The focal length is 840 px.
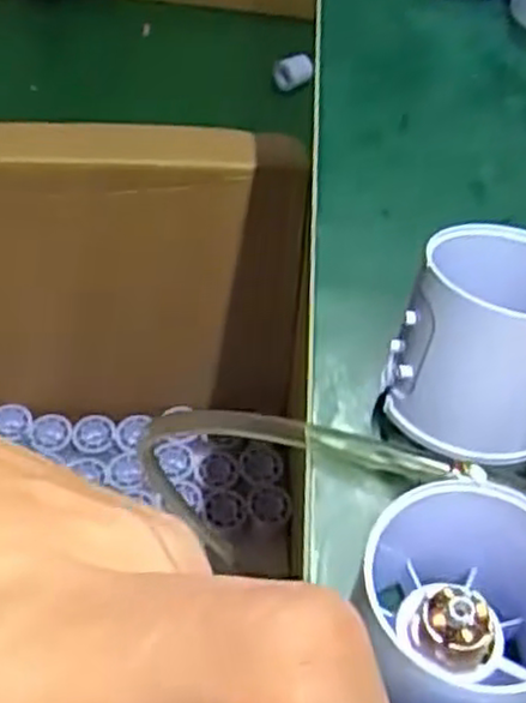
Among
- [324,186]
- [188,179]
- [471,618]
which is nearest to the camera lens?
[471,618]

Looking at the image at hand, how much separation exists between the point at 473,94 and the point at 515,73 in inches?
1.08

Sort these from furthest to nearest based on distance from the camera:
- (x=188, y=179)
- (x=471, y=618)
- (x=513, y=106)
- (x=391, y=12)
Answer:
(x=188, y=179)
(x=391, y=12)
(x=513, y=106)
(x=471, y=618)

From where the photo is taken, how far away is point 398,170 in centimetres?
36.3

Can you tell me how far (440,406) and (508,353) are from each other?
28 mm

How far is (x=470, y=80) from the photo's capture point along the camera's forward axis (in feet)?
1.325

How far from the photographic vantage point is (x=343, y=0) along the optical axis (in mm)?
442

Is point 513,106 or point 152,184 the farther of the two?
point 152,184

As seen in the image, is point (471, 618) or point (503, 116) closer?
point (471, 618)

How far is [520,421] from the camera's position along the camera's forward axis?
0.819 feet

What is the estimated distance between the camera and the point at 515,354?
238mm

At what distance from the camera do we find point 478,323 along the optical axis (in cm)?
23.5

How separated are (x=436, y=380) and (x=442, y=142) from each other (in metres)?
0.163

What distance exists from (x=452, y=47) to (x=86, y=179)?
1.587 ft

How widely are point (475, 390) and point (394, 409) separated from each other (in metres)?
0.027

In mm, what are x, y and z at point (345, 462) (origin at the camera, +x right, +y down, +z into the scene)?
(26, 35, 267)

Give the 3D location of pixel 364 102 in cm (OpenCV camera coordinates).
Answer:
(4.6, -11.2, 39.0)

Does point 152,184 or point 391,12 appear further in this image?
point 152,184

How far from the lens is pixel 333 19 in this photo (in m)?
0.432

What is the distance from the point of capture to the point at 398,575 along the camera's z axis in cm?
23.6

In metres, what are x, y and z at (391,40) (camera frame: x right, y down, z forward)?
(0.063, -0.153, 0.426)

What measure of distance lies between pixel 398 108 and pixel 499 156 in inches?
2.03

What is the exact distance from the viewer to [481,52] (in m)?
0.422
